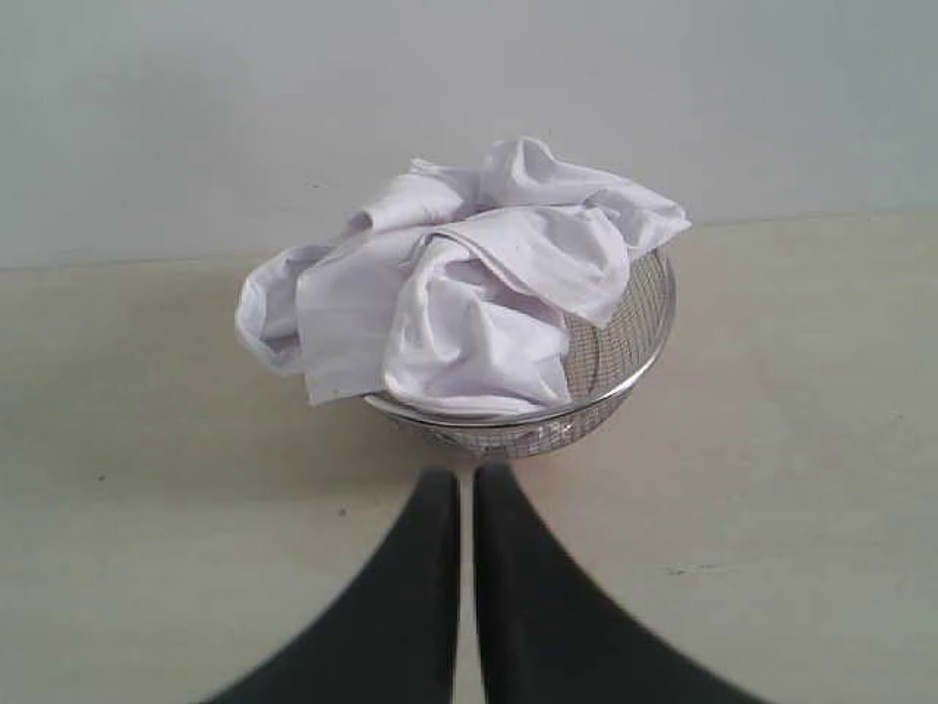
**How far away is the cloth seen at (444, 292) from the hand's fingertips in centimeters? Answer in JSON.**
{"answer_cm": 25.7}

